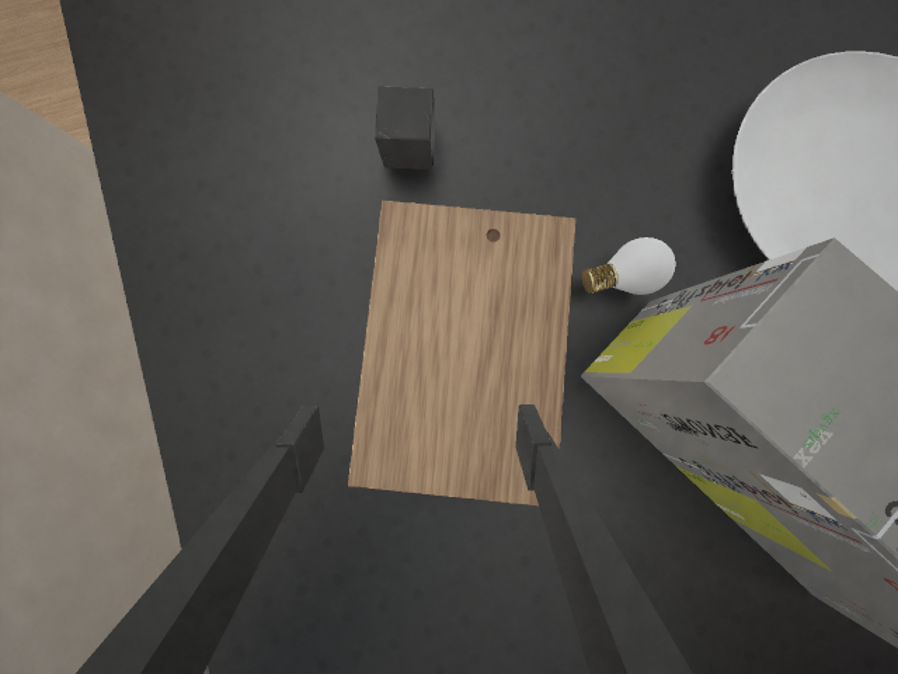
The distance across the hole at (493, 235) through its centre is 1cm.
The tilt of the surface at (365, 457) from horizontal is 0 degrees.
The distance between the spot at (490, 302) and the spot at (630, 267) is 9cm.
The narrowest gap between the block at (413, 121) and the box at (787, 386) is 18cm.
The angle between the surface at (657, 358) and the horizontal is 90 degrees.
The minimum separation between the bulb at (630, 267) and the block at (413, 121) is 13cm.
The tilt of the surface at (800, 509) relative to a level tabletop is 90 degrees.
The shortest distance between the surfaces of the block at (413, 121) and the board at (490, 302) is 3cm.
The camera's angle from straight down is 5 degrees.
